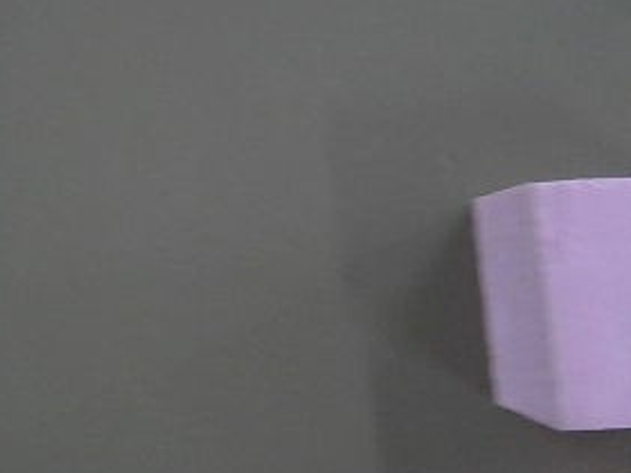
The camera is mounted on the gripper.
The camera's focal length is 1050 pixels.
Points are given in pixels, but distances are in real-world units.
how far the spot at pixel 70,435 from the spot at pixel 267,354
Reply in plain English. Just about 6.2 cm.
The spot at pixel 70,435 is how far from the camera? Reply in plain English. That's 30.1 cm.
How far from the camera would you say the spot at pixel 136,426 is? Reply in plain English. It's roughly 30.3 cm from the lens.
